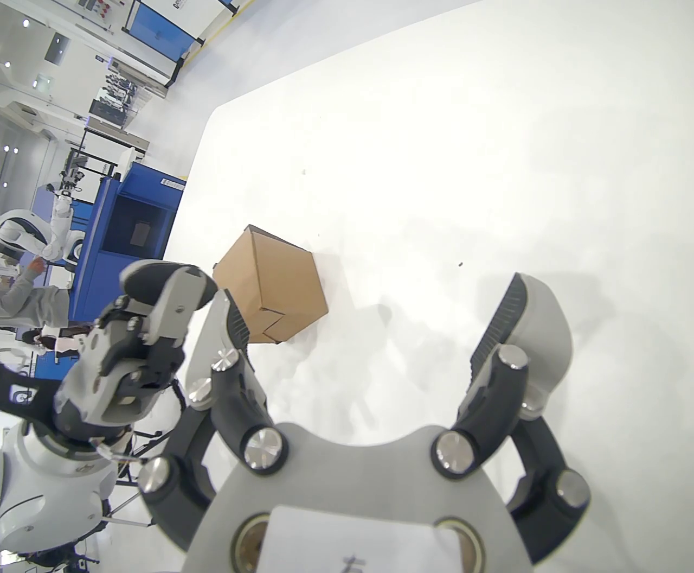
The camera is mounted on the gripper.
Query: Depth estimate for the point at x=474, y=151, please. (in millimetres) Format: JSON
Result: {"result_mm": 216}
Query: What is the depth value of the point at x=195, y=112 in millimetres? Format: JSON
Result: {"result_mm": 3399}
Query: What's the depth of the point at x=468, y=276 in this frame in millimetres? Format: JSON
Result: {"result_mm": 199}
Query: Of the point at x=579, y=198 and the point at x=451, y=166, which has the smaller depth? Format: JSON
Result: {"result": "point at x=579, y=198"}
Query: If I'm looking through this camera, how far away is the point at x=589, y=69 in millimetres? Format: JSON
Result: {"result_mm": 176}
